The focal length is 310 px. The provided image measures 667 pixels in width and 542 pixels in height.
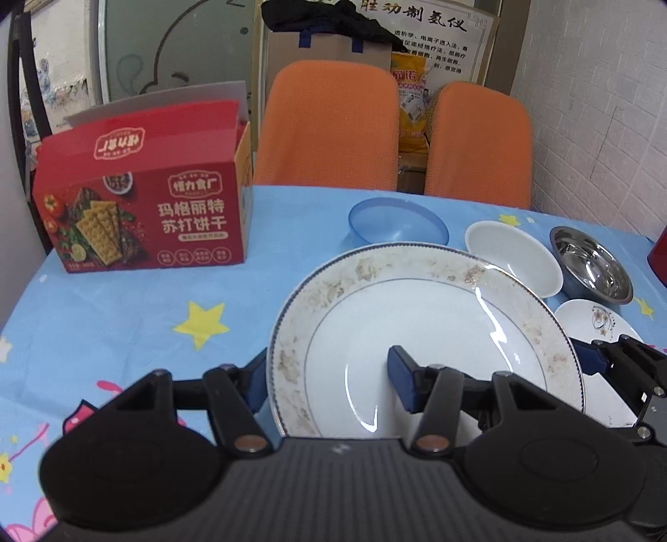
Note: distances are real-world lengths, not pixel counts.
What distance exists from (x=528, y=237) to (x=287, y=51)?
0.949m

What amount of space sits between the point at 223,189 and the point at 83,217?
15.2cm

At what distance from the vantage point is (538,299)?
0.168 meters

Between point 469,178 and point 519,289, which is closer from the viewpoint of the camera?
point 519,289

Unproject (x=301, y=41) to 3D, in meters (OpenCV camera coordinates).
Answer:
(-0.141, -0.767, 0.788)

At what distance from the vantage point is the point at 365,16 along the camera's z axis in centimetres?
86.8

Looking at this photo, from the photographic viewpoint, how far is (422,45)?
0.945 metres

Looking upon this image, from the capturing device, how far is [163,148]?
208 mm

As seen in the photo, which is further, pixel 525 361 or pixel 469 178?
pixel 469 178

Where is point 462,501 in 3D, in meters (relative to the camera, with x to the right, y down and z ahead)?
(0.021, 0.041, 0.043)

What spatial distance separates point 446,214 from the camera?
403mm

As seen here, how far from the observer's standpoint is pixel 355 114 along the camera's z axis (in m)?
0.710

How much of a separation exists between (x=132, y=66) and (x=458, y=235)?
1.502 metres

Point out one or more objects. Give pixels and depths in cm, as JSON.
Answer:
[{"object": "blue bowl", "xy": [397, 219], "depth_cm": 33.9}, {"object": "table", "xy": [124, 316], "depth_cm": 22.8}, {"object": "small white flowered plate", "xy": [596, 321], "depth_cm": 26.2}, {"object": "red cracker box", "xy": [146, 208], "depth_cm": 22.8}, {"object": "steel bowl", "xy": [591, 262], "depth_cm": 32.9}, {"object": "white bowl", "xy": [512, 257], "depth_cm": 31.8}]

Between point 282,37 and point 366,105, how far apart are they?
44.4 centimetres

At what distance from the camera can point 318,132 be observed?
0.735 metres

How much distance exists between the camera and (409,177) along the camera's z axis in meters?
1.059

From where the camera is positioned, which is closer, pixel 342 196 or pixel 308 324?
pixel 308 324
